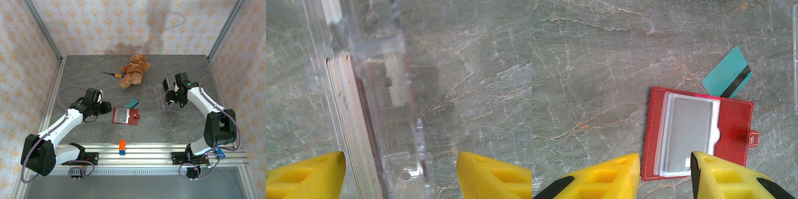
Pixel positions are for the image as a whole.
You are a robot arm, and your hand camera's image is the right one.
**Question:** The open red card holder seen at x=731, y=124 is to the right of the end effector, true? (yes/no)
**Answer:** yes

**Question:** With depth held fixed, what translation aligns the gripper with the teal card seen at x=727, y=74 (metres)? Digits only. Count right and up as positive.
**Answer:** +0.087, +0.004

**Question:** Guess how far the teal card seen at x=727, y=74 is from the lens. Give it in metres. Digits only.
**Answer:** 0.229

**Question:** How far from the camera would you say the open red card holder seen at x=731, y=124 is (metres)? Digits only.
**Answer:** 0.226

